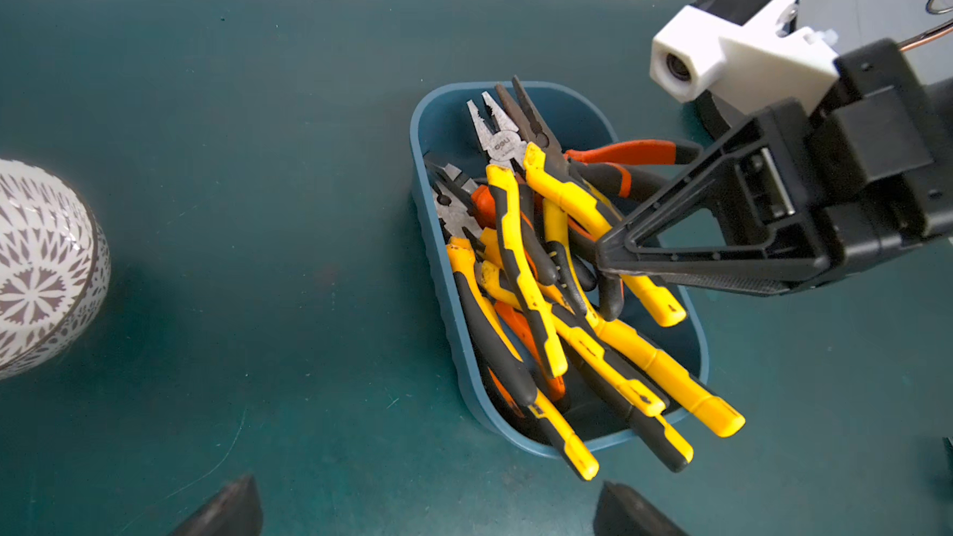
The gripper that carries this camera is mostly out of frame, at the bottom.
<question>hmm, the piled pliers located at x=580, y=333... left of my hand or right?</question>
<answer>right</answer>
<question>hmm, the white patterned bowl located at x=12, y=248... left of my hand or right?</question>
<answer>left</answer>
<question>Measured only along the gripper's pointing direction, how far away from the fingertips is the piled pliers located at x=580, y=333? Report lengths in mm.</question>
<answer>around 116 mm</answer>
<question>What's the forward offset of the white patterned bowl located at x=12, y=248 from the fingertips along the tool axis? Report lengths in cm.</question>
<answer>around 14.2 cm</answer>
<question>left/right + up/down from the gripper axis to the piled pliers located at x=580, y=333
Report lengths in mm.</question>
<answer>88 mm right and 23 mm down</answer>
